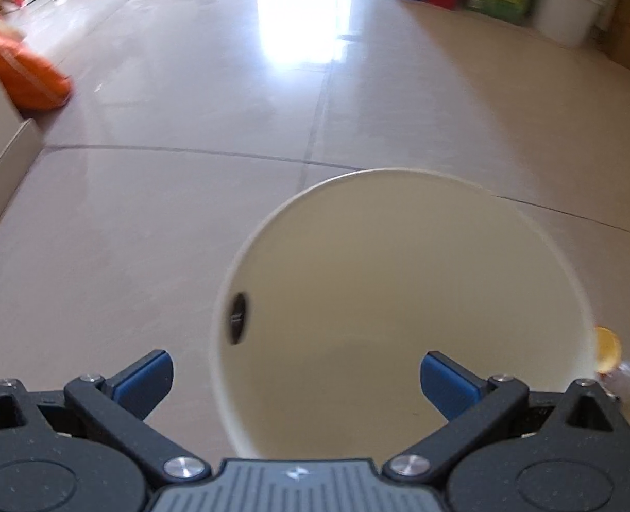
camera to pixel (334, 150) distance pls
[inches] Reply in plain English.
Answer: About 24.0 in from the camera.
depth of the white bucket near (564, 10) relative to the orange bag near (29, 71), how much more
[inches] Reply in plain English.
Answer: The white bucket near (564, 10) sits 10.2 in further back.
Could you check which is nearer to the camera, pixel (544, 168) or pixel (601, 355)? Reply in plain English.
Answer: Pixel (601, 355), it seems.
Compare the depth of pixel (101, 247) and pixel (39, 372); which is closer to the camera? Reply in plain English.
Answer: Pixel (39, 372), by the look of it.
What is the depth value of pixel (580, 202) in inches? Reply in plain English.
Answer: Estimated at 22.9 in.
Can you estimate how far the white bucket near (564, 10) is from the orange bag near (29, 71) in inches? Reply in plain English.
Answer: ~57.5 in
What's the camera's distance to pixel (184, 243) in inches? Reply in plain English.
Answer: Its depth is about 20.4 in.
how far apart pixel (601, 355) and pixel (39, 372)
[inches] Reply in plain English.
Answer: They're about 31.0 in apart.
